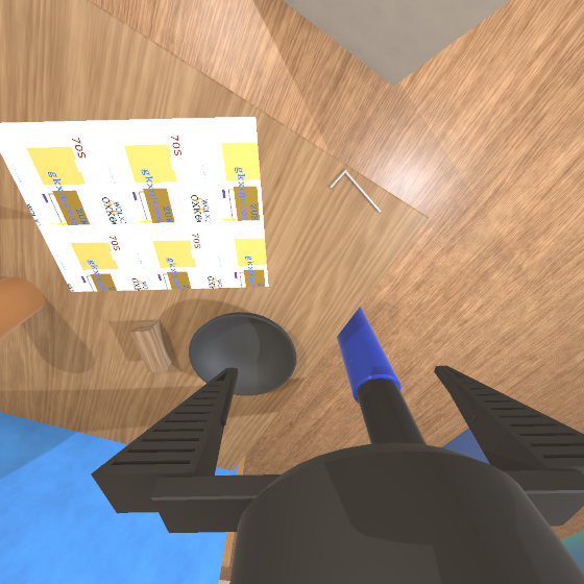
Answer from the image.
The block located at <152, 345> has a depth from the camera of 37.5 centimeters.
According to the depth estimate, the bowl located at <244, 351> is 41.8 centimeters from the camera.
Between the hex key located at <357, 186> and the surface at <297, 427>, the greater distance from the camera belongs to the surface at <297, 427>.
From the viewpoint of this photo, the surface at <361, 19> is 60.3 centimeters away.
